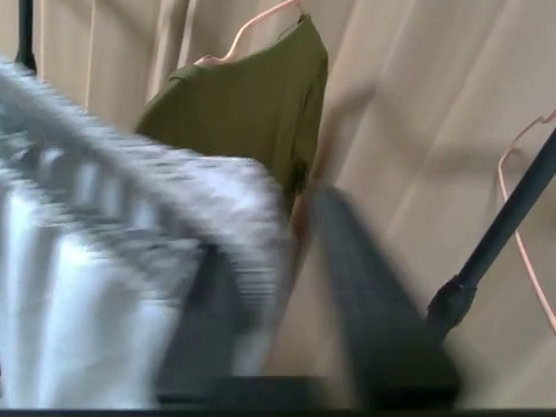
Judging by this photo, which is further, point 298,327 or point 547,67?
point 298,327

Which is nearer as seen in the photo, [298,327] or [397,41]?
[397,41]

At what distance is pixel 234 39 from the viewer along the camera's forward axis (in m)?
0.579

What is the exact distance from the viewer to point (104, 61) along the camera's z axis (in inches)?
26.72

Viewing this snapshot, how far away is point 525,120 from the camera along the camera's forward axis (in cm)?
49.4

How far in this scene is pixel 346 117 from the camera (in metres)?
0.571

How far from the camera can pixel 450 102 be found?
1.688 ft

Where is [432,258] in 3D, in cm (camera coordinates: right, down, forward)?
(24.6, 8.0, 61.5)

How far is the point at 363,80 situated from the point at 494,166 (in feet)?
0.697

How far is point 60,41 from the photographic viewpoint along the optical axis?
0.697 meters

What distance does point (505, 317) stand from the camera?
62.2 centimetres

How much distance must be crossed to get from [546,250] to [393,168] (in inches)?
9.49

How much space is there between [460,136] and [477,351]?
1.245 ft

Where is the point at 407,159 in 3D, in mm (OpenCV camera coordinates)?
(188, -72, 565)

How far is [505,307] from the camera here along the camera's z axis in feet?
2.016

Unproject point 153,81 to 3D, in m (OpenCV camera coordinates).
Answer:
(-0.225, -0.231, 0.675)

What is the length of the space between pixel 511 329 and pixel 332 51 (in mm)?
522

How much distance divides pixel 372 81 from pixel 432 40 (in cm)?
8.8

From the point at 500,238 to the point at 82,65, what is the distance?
0.746 m

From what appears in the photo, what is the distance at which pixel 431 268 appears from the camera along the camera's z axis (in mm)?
623
